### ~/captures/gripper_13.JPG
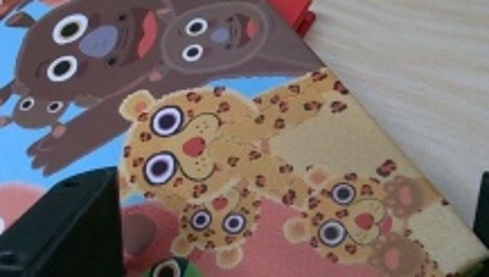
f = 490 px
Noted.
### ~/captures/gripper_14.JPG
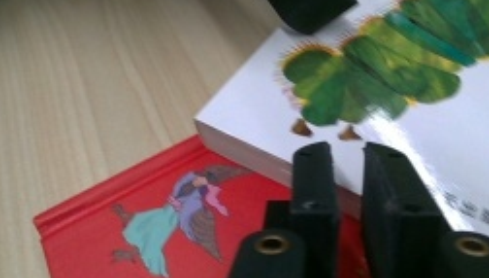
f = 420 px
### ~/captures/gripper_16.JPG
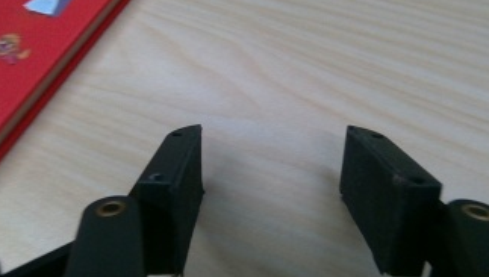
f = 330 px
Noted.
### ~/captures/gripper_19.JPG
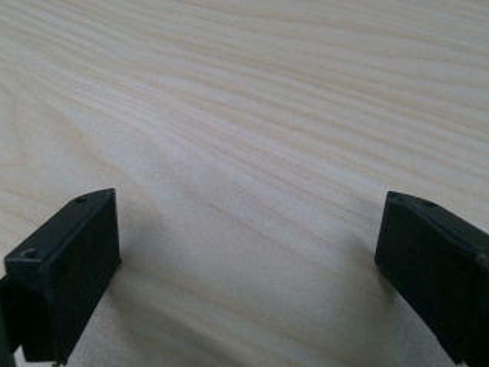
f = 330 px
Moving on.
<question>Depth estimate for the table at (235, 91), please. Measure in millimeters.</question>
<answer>136</answer>
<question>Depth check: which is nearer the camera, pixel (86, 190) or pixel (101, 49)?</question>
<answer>pixel (86, 190)</answer>
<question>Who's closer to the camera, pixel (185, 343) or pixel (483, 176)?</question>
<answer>pixel (185, 343)</answer>
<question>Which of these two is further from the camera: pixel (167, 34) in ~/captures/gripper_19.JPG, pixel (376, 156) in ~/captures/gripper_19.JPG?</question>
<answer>pixel (167, 34) in ~/captures/gripper_19.JPG</answer>
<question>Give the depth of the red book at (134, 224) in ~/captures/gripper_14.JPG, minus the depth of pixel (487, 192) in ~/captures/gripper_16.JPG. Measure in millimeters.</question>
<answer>23</answer>
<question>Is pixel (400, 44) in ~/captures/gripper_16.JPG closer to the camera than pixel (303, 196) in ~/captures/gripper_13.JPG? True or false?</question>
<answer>False</answer>
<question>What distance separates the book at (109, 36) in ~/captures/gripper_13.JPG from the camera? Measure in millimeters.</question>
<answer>152</answer>
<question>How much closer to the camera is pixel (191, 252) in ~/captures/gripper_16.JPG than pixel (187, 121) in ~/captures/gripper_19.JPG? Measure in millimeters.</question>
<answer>24</answer>
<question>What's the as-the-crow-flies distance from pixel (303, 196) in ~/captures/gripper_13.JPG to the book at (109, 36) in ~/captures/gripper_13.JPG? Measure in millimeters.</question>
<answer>88</answer>
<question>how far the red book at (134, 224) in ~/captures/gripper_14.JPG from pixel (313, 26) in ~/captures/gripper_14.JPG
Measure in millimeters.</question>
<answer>85</answer>
